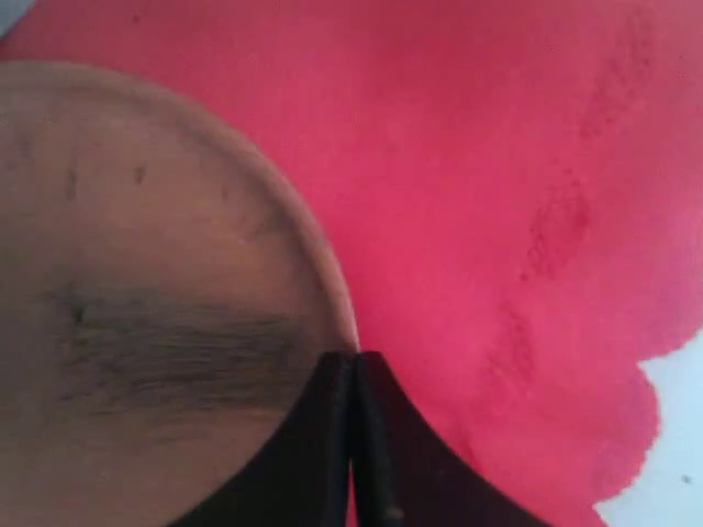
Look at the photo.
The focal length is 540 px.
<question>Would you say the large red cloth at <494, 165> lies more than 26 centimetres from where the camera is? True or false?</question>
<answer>False.</answer>
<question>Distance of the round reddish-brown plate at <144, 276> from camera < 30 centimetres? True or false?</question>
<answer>True.</answer>
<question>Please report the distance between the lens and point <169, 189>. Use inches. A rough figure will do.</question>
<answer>5 inches.</answer>
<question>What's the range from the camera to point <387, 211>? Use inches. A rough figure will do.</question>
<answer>5 inches.</answer>
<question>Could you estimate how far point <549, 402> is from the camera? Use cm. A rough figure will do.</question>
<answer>13 centimetres.</answer>
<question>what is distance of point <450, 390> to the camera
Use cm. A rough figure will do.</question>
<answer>13 centimetres.</answer>
